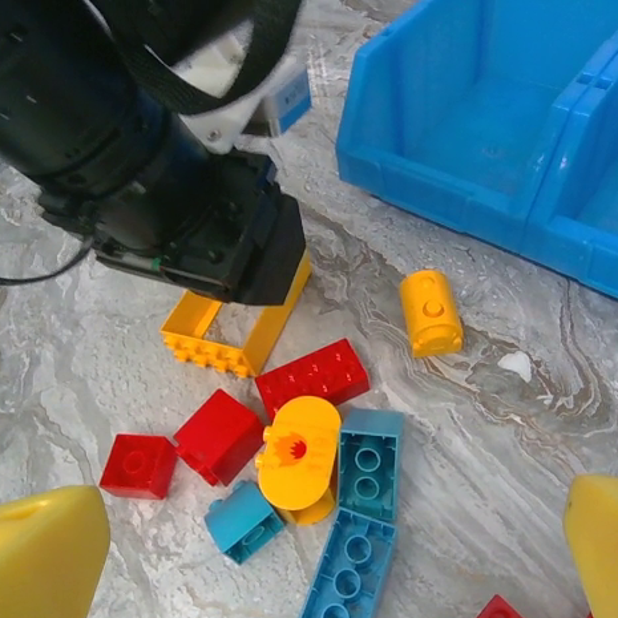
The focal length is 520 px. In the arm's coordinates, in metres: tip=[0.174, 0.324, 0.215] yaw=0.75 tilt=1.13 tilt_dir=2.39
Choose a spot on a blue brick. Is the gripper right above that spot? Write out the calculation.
Blue brick: at (344, 594)
Spot straight below the gripper: below the image
Error right in the image ≈ -0.023 m
Error up in the image ≈ 0.017 m
Image right, in the arm's axes = (cos(yaw), sin(yaw)) = (cos(0.75), sin(0.75)) = (0.732, 0.682)
Image up, in the arm's axes = (-sin(yaw), cos(yaw)) = (-0.682, 0.732)
Move = error right × image right + error up × image up = -0.023 × (0.732, 0.682) + 0.017 × (-0.682, 0.732) = (-0.028, -0.003) m
Target = tip + move = (0.174, 0.324) + (-0.028, -0.003) = (0.146, 0.321) m
Distance to move = √((-0.028)² + (-0.003)²) = 0.028 m
Lined up (within 0.02 m)? 0.028 ≥ 0.02, so no
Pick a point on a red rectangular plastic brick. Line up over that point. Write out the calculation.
Red rectangular plastic brick: at (330, 374)
Spot straight below the gripper: below the image
Error right in the image ≈ -0.028 m
Error up in the image ≈ 0.137 m
Image right, in the arm's axes = (cos(yaw), sin(yaw)) = (cos(0.75), sin(0.75)) = (0.732, 0.682)
Image up, in the arm's axes = (-sin(yaw), cos(yaw)) = (-0.682, 0.732)
Move = error right × image right + error up × image up = -0.028 × (0.732, 0.682) + 0.137 × (-0.682, 0.732) = (-0.114, 0.081) m
Target = tip + move = (0.174, 0.324) + (-0.114, 0.081) = (0.060, 0.405) m
Distance to move = √((-0.114)² + 0.081²) = 0.140 m
Lined up before the move (within 0.02 m)? 0.140 ≥ 0.02, so no
